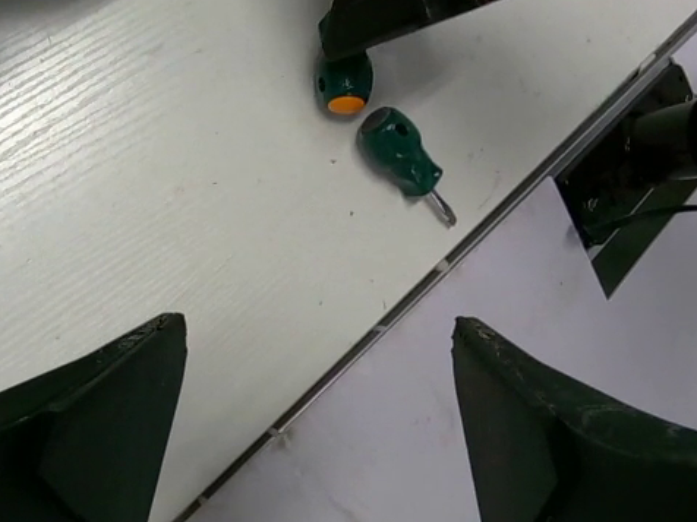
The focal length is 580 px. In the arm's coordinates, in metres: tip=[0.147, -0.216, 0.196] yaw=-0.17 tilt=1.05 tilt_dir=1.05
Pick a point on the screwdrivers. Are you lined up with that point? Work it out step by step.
Screwdrivers: at (403, 157)
Spot straight below the gripper: (156, 314)
Error right in the image ≈ 0.138 m
Error up in the image ≈ 0.095 m
Image right, in the arm's axes = (cos(yaw), sin(yaw)) = (cos(-0.17), sin(-0.17)) = (0.986, -0.169)
Image up, in the arm's axes = (-sin(yaw), cos(yaw)) = (0.169, 0.986)
Move = error right * image right + error up * image up = 0.138 * (0.986, -0.169) + 0.095 * (0.169, 0.986) = (0.152, 0.070) m
Target = tip + move = (0.147, -0.216) + (0.152, 0.070) = (0.299, -0.146) m
Length of the move = sqrt(0.152^2 + 0.070^2) = 0.167 m
Lined up (within 0.02 m)? 0.167 >= 0.02, so no
